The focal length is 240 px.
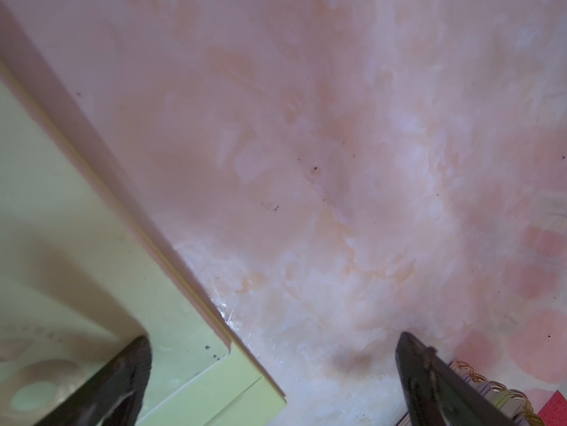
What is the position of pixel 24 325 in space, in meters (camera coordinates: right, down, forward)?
(-0.088, 0.036, 0.078)

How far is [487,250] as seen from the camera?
21.5 centimetres

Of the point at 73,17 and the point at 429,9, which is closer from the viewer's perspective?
the point at 73,17

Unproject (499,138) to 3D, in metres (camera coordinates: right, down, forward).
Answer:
(0.141, -0.046, 0.167)

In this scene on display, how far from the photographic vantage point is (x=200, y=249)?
0.099m

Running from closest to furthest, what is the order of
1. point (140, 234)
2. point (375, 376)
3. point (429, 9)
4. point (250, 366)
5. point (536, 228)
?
point (140, 234) → point (429, 9) → point (250, 366) → point (375, 376) → point (536, 228)

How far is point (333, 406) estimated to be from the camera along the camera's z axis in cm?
19.4

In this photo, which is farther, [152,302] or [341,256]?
[341,256]

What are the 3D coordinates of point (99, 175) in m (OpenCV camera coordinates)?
(-0.060, -0.011, 0.075)

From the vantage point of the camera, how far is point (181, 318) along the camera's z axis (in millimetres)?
105

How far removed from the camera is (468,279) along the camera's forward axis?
218 millimetres

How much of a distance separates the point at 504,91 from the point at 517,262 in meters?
0.175

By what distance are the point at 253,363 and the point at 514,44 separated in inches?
8.77

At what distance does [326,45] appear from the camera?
0.094m

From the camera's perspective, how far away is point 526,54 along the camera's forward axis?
0.150 metres

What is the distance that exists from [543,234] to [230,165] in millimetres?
320

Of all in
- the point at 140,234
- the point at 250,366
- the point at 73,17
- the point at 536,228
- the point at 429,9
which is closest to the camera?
the point at 73,17

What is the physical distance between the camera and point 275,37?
84 millimetres

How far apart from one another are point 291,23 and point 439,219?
0.482 feet

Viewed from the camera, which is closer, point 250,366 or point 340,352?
point 250,366

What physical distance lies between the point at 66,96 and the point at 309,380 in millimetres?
189

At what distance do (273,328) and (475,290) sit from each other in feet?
0.661

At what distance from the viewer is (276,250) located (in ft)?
0.384
